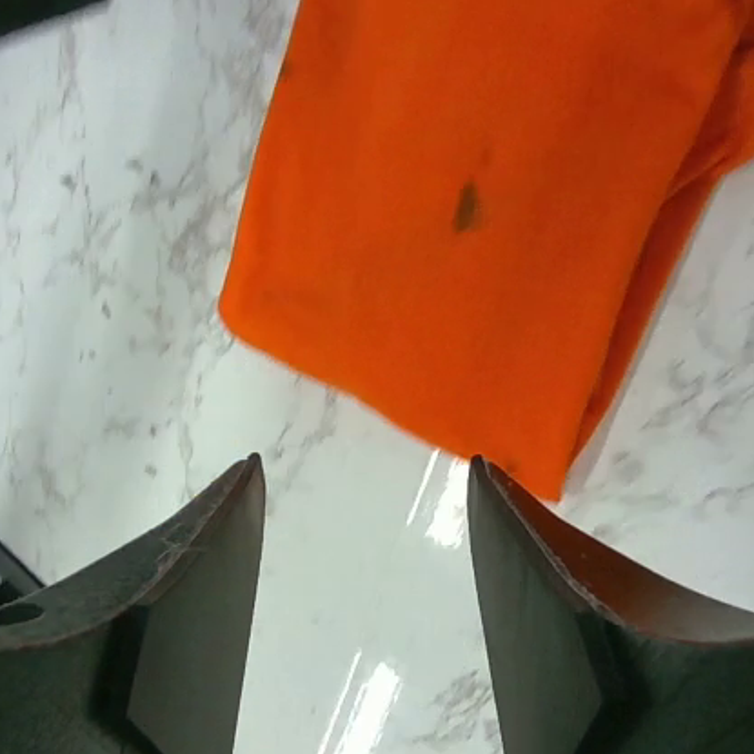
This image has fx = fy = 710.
Fingertips to the orange cloth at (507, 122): how far? [centimeters] Answer in a sentence. Distance from the claw tips to the orange cloth is estimated at 17.1 centimeters.
